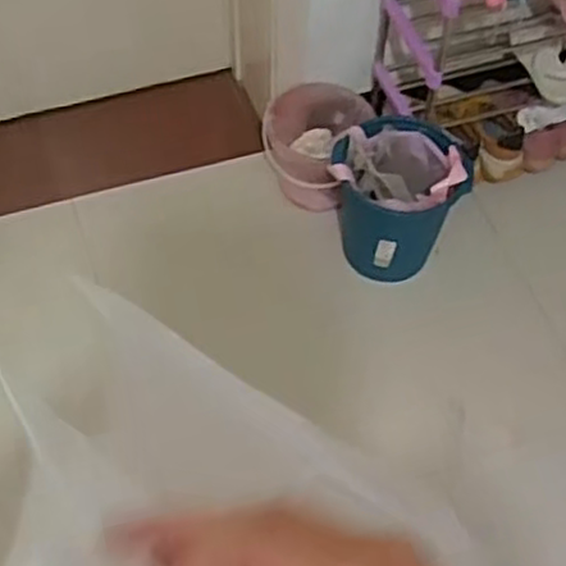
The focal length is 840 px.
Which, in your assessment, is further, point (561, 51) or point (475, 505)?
point (561, 51)

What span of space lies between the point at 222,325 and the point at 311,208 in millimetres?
314

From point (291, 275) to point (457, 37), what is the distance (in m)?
0.732

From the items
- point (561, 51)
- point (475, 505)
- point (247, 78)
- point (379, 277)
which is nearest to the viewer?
point (475, 505)

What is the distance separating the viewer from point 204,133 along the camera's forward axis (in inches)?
83.50

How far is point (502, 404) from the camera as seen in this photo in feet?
5.048

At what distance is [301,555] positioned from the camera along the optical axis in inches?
8.79

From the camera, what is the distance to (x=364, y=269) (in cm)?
167.5

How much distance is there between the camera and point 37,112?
6.507 ft

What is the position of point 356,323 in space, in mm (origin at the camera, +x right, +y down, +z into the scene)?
(148, 81, 1670)

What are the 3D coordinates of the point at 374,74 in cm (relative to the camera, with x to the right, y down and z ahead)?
(20.0, -45.0, 184.6)

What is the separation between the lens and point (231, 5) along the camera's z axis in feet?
6.287

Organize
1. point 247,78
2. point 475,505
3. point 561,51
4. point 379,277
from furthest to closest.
point 247,78, point 561,51, point 379,277, point 475,505

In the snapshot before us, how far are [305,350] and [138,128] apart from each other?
74.5cm

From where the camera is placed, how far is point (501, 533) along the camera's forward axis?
1462mm

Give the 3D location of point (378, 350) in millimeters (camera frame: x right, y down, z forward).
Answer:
(188, 133, 1641)

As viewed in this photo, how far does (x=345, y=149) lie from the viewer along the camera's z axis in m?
1.560

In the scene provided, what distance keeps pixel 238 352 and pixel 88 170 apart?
2.166ft

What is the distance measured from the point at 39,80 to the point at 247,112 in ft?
1.582

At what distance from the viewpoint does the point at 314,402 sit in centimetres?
171.2

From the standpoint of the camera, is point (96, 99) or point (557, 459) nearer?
point (557, 459)

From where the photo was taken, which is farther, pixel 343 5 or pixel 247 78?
pixel 247 78

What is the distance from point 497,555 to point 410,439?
10.56 inches
